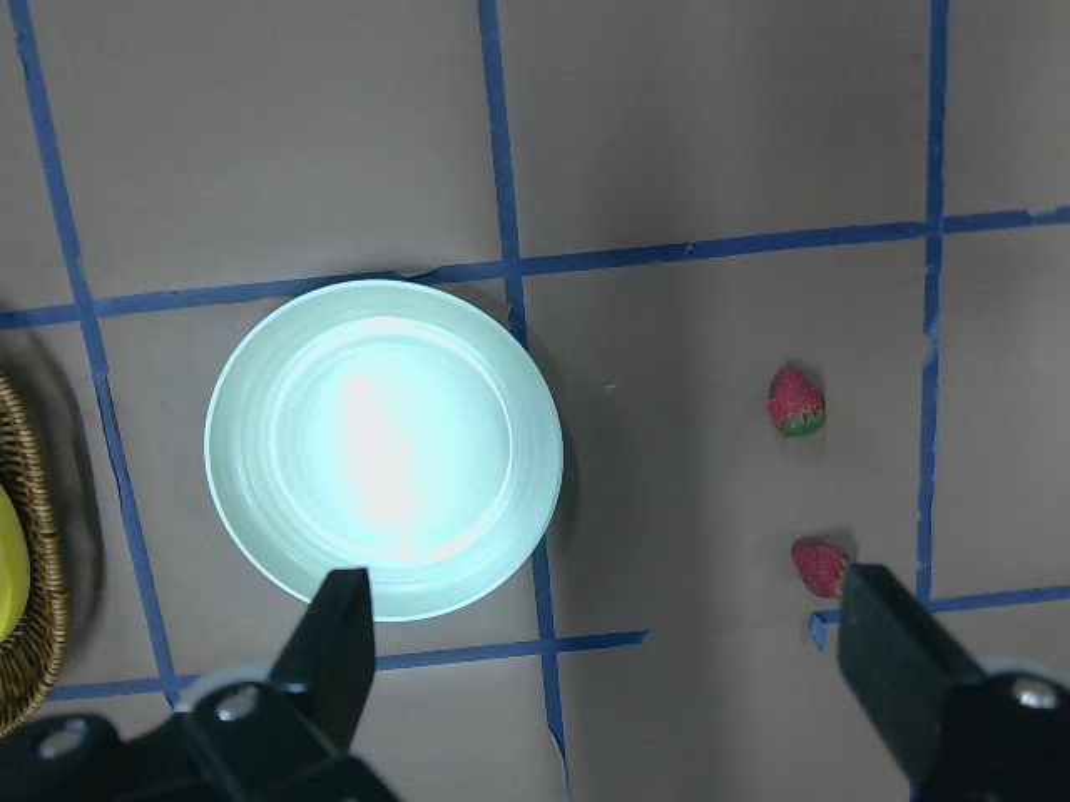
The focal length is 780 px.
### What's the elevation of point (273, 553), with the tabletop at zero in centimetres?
1.8 centimetres

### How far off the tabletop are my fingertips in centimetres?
29.9 centimetres

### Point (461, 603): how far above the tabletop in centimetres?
2.2 centimetres

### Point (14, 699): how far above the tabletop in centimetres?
3.0 centimetres

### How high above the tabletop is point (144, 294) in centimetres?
0.0 centimetres

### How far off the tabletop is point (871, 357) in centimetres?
0.0 centimetres

